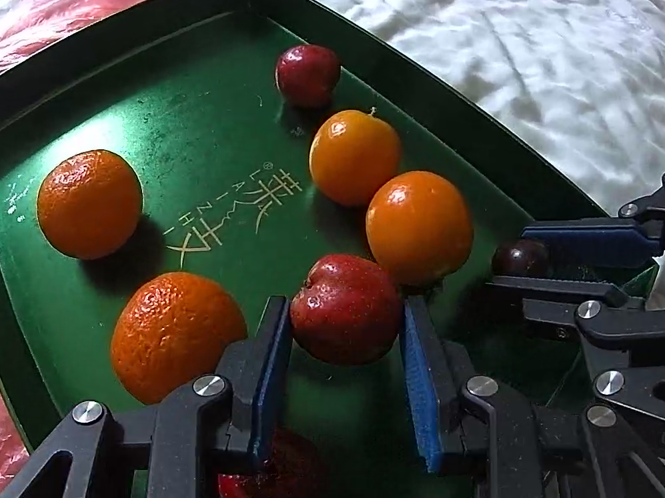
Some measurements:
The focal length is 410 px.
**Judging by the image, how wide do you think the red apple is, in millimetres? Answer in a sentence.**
The physical width of the red apple comes out to 31 millimeters.

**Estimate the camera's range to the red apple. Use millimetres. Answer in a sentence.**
The z-distance from the camera to the red apple is 104 millimeters.

